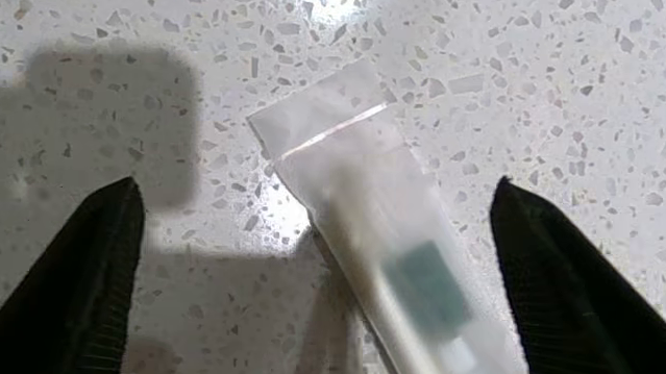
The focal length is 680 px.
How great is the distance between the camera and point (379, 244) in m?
0.203

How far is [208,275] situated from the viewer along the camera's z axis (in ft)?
0.672

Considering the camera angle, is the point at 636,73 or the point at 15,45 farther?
the point at 636,73

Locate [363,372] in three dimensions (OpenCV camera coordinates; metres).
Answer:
(0.009, 0.058, 0.213)

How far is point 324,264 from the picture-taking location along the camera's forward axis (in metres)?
0.211

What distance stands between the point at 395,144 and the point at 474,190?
1.17 inches

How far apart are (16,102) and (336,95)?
0.314 ft

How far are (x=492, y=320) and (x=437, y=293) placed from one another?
0.072 feet

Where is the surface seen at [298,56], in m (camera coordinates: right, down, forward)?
(-0.011, -0.039, 0.211)

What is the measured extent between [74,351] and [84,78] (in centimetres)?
13.8

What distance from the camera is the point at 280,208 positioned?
209mm

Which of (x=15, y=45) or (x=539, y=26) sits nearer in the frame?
(x=15, y=45)

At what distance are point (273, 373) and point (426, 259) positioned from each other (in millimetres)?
59

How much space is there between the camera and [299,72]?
0.692 feet

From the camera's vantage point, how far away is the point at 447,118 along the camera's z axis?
220 mm

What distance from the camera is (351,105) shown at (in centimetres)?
21.3

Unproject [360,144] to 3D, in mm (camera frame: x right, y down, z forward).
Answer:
(8, -13, 210)

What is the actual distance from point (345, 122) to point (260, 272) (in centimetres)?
5.3

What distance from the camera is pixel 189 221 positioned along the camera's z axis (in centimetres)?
20.4

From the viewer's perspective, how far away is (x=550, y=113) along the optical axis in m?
0.227
